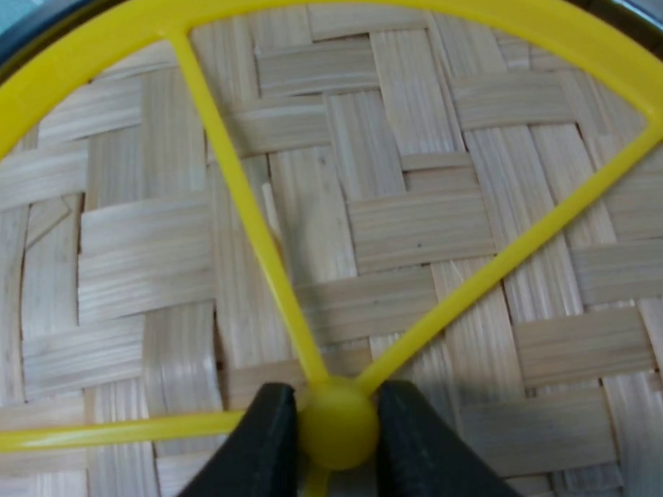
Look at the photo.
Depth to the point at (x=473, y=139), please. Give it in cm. Approximately 14.6 cm.
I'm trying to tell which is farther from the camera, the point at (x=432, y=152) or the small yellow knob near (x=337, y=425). Probably the point at (x=432, y=152).
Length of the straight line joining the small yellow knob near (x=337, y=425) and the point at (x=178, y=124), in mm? About 83 mm.
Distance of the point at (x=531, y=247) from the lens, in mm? Approximately 137 mm.
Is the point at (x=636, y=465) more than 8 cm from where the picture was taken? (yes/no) Yes
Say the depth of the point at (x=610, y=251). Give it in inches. I'd say 5.4 in.
